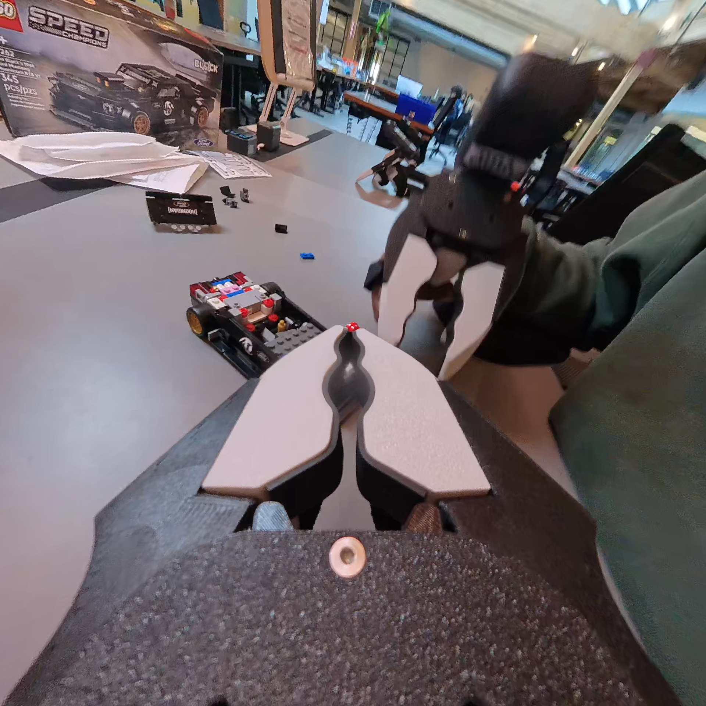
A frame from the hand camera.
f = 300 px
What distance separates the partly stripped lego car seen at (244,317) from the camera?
Approx. 23.0 cm
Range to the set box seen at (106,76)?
Approx. 38.0 cm
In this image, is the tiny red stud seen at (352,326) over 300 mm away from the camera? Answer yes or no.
No
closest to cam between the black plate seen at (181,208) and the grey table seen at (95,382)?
The grey table
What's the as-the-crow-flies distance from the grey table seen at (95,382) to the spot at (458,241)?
Approx. 25.5 cm
